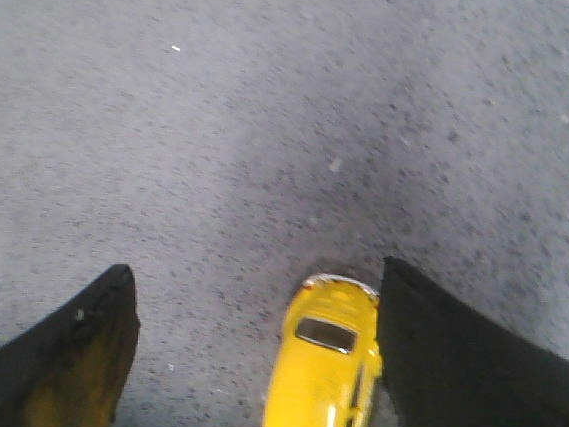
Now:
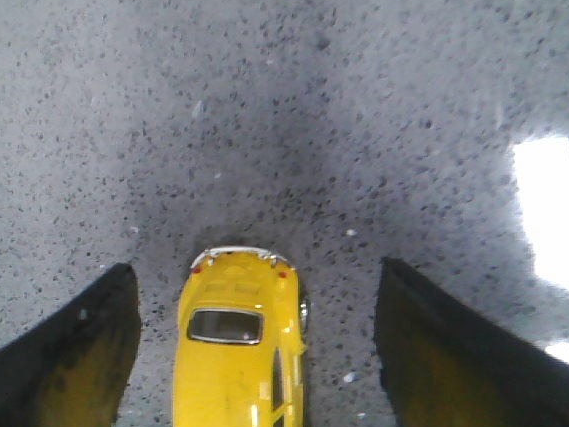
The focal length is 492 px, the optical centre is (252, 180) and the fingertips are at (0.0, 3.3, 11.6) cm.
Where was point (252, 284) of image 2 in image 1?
[352, 309]
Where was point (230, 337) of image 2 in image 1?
[329, 343]
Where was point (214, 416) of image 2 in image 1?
[304, 399]
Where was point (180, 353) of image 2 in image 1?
[285, 347]
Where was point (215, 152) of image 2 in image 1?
[343, 201]
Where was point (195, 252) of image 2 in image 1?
[305, 274]
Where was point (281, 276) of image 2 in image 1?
[375, 309]
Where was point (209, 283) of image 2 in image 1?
[317, 299]
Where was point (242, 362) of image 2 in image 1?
[335, 365]
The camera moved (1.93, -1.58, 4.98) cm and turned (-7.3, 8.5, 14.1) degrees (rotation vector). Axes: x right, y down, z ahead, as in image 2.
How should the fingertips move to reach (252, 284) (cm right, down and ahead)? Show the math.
In image 1: (352, 309)
Lens distortion: small
Without the rotation = (352, 309) rotated by (7.3, -8.5, -14.1) degrees = (296, 224)
Shift in y = 224 - 284 = -60 px
Pixels from centre = 224 - 180 = 44 px
Depth = (focal length * move down - pixels from centre * move ahead) / shift = (492 * (-1.58) - 44 * 4.98) / (-60) = (-777.36 - 219.12) / (-60) = -996.48 / (-60) = 16.6 cm
Right of the camera = (x - centre x) * depth / focal length = (252 - 252) * 16.6 / 492 = 0.0 cm
Down from the camera = (y - centre y) * depth / focal length = (284 - 180) * 16.6 / 492 = 3.5 cm
Offset = (right, down, depth) - fingertips = (0.0, 3.5, 16.6) - (0.0, 3.3, 11.6) = (0.0, 0.2, 5.0) cm
Between the fingers? no
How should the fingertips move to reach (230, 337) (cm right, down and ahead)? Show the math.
In image 1: (329, 343)
Lens distortion: small
Without the rotation = (329, 343) rotated by (7.3, -8.5, -14.1) degrees = (283, 261)
Shift in y = 261 - 337 = -76 px
Pixels from centre = 261 - 180 = 81 px
Depth = (focal length * move down - pixels from centre * move ahead) / shift = (492 * (-1.58) - 81 * 4.98) / (-76) = (-777.36 - 403.38) / (-76) = -1180.74 / (-76) = 15.5 cm
Right of the camera = (x - centre x) * depth / focal length = (230 - 252) * 15.5 / 492 = -0.7 cm
Down from the camera = (y - centre y) * depth / focal length = (337 - 180) * 15.5 / 492 = 4.9 cm
Offset = (right, down, depth) - fingertips = (-0.7, 4.9, 15.5) - (0.0, 3.3, 11.6) = (-0.7, 1.6, 3.9) cm
Between the fingers? no
